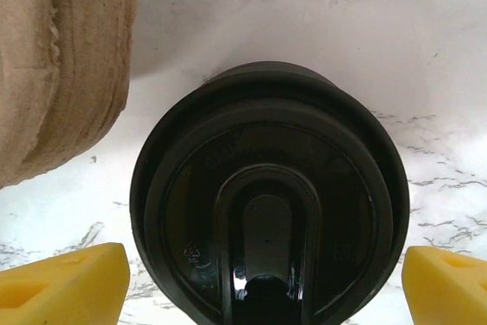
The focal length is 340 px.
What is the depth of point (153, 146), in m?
0.101
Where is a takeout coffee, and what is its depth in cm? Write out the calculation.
Pixel: (268, 206)
Edge pixels: (172, 107), (366, 302)
Apparent size = √((366 - 172)² + (302 - 107)²) = 275 px
True size ≈ 8.3 cm
Distance from the camera = focal length · true size / apparent size = 340 · 8.3 / 275 = 10.3 cm
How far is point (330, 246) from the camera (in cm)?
9.9
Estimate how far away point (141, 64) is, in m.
0.147
